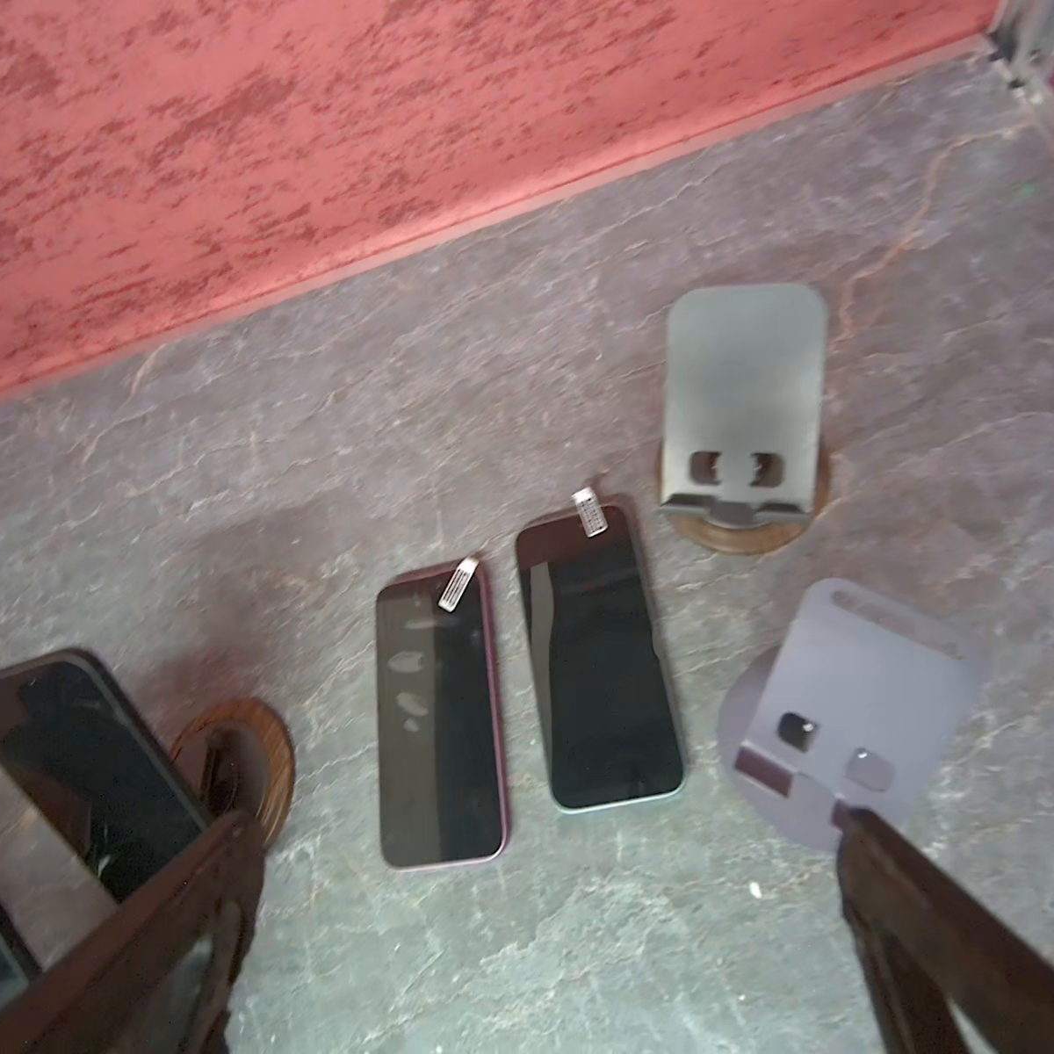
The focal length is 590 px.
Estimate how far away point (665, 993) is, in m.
0.266
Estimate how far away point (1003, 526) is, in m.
0.295
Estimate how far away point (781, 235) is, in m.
0.390
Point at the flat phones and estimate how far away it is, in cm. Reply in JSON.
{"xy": [439, 721], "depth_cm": 32.9}
